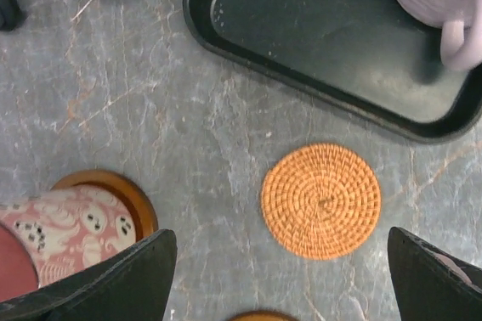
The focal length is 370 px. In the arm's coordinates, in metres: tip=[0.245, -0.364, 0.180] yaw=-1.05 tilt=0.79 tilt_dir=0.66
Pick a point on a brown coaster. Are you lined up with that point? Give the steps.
Brown coaster: at (320, 190)
Going straight down, the gripper lands at: (309, 193)
Offset right in the picture ≈ 0.008 m
Offset up in the picture ≈ 0.002 m
Picture right, in the arm's axes = (cos(yaw), sin(yaw)) = (cos(-1.05), sin(-1.05)) = (0.498, -0.867)
Picture up, in the arm's axes = (-sin(yaw), cos(yaw)) = (0.867, 0.498)
Move = offset right * picture right + offset up * picture up = 0.008 * (0.498, -0.867) + 0.002 * (0.867, 0.498) = (0.006, -0.006) m
New position = tip + move = (0.245, -0.364) + (0.006, -0.006) = (0.251, -0.370) m
Distance to move = sqrt(0.006^2 + (-0.006)^2) = 0.008 m
Lined up (within 0.02 m)? 0.008 < 0.02, so yes
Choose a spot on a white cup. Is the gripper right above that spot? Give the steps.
White cup: at (452, 8)
Going straight down, the gripper lands at: (309, 193)
Offset right in the picture ≈ 0.098 m
Offset up in the picture ≈ 0.128 m
Picture right, in the arm's axes = (cos(yaw), sin(yaw)) = (cos(-1.05), sin(-1.05)) = (0.498, -0.867)
Picture up, in the arm's axes = (-sin(yaw), cos(yaw)) = (0.867, 0.498)
Move = offset right * picture right + offset up * picture up = 0.098 * (0.498, -0.867) + 0.128 * (0.867, 0.498) = (0.160, -0.021) m
New position = tip + move = (0.245, -0.364) + (0.160, -0.021) = (0.405, -0.385) m
Distance to move = sqrt(0.160^2 + (-0.021)^2) = 0.161 m
Lined up (within 0.02 m)? 0.161 >= 0.02, so no
